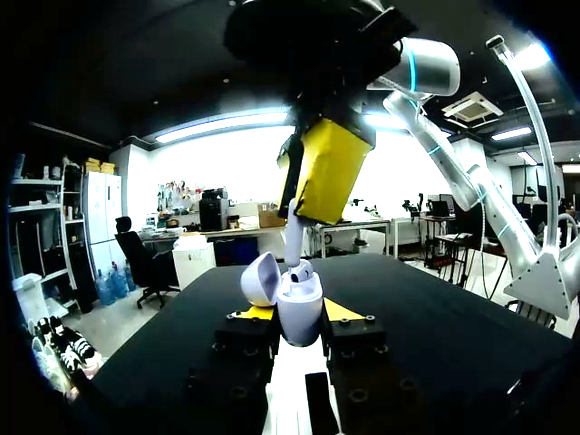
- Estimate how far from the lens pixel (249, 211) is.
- Roughly 3.00 m.
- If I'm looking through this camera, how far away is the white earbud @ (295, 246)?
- I'd say 0.09 m.
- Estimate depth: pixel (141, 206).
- 2.65 m from the camera.
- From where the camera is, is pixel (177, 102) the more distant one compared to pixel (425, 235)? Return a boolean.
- False
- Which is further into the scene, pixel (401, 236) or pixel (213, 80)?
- That's pixel (401, 236).
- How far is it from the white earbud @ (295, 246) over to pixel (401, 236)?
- Looks like 3.71 m.
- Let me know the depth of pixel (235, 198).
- 3.03 m or so.
